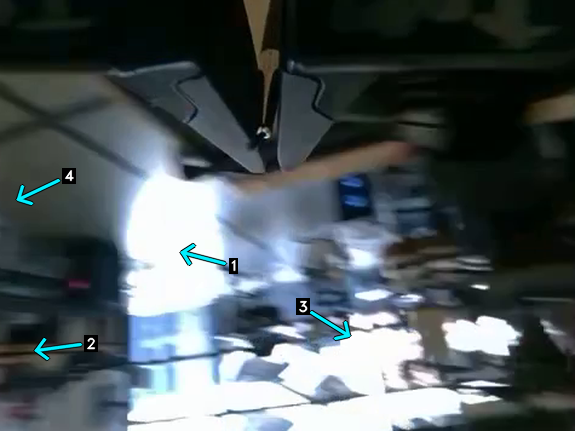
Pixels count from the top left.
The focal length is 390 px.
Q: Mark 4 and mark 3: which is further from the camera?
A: mark 3
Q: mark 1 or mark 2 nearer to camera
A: mark 2
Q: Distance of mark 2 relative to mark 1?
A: about 1.38 metres
